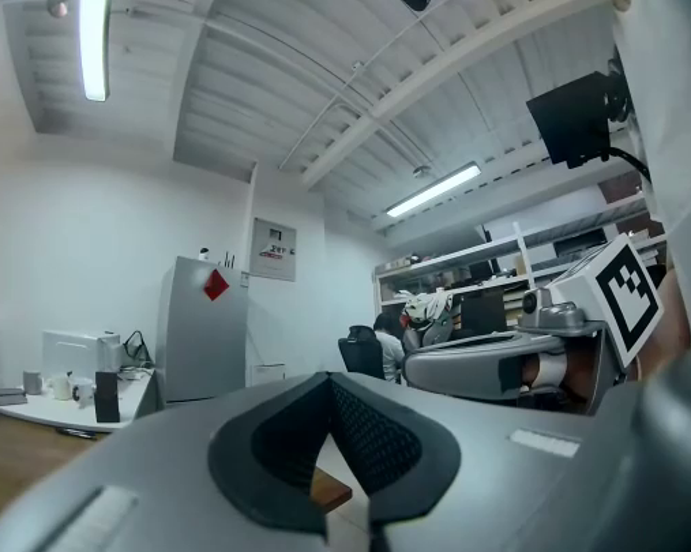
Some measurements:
Along the viewing direction, how far away is the grey fridge near <203, 323>?
(A) 1.62 m
(B) 1.04 m
(B) 1.04 m
What's the camera depth reading for the point at <469, 261>?
(A) 1.79 m
(B) 2.57 m
(B) 2.57 m
Tell me the distance from the viewpoint to the point at <248, 345>.
(A) 1.55 m
(B) 5.96 m
(C) 3.04 m
(D) 11.70 m
(A) 1.55 m
